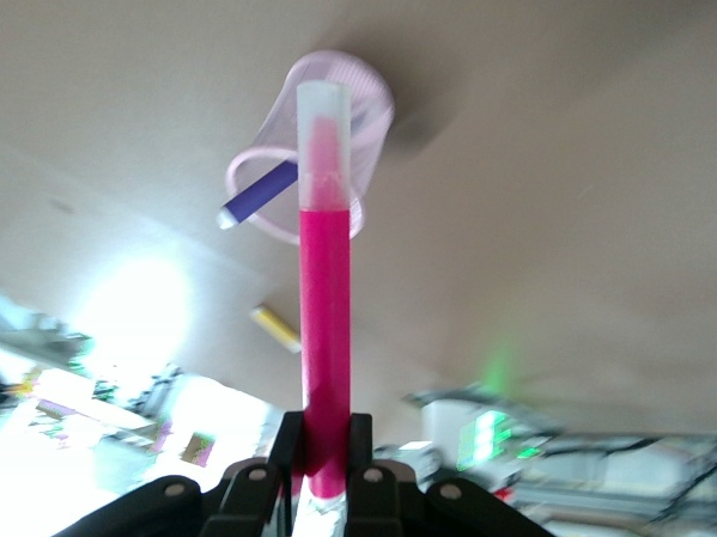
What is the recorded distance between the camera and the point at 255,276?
2.026 ft

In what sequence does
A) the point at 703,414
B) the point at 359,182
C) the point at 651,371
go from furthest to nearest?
the point at 703,414, the point at 651,371, the point at 359,182

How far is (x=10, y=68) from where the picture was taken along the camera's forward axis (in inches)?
16.06

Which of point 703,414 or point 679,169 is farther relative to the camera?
point 703,414

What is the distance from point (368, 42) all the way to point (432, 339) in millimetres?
421

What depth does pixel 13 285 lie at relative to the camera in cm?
99.2

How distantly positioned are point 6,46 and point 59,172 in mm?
176

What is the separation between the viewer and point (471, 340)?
595mm

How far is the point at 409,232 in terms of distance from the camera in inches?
17.33

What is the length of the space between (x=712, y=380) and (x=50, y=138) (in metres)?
0.762

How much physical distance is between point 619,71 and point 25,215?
752 mm

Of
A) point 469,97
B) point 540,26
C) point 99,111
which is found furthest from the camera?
point 99,111

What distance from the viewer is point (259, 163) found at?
0.997 feet

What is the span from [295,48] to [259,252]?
29.3 centimetres

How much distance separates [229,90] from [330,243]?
275 mm

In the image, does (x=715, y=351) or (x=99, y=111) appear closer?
(x=99, y=111)

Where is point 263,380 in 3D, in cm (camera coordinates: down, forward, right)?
(25.9, 106.5, -21.8)

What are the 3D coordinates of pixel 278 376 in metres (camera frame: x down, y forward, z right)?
(0.233, 1.001, -0.174)

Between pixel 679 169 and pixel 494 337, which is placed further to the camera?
pixel 494 337

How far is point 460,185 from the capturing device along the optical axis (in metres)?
0.370

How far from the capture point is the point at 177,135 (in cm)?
41.9

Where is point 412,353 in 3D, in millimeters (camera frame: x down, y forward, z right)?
(126, 685, 80)

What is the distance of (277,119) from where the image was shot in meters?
0.295
